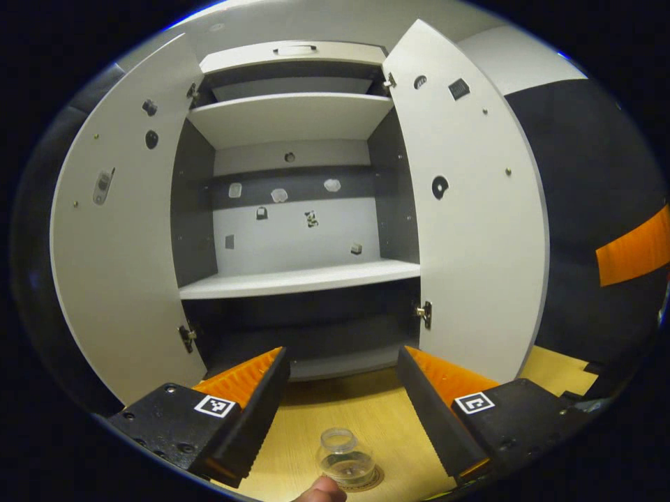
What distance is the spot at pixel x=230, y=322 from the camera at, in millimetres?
Around 560 millimetres.
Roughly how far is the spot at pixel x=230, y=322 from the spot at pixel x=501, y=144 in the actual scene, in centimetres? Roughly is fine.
Just about 72 centimetres.
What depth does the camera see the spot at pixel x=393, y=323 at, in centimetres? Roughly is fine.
Looks like 53 centimetres.
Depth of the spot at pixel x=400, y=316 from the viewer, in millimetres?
511 millimetres, roughly.
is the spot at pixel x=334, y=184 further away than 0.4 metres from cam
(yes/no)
yes
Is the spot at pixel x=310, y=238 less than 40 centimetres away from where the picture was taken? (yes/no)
no
